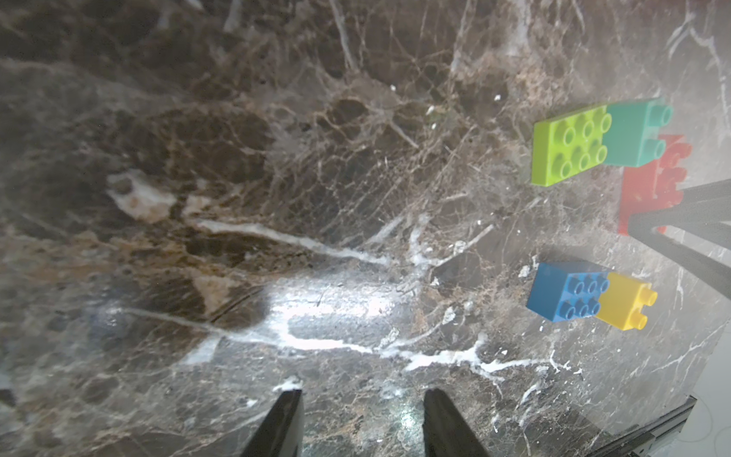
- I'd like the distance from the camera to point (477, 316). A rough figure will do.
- 7 inches.
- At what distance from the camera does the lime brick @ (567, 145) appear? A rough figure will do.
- 6 inches.
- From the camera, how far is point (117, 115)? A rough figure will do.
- 3 inches.
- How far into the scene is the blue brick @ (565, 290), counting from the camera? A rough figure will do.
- 7 inches.
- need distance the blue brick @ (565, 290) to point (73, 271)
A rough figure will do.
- 9 inches.
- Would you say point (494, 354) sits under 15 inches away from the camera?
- Yes.
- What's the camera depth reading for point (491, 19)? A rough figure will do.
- 5 inches.
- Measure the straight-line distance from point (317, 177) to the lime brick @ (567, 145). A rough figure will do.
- 5 inches.
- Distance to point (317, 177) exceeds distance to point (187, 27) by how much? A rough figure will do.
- 1 inch.
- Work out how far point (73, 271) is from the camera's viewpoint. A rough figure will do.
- 3 inches.
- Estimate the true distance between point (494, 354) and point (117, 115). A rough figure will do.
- 9 inches.
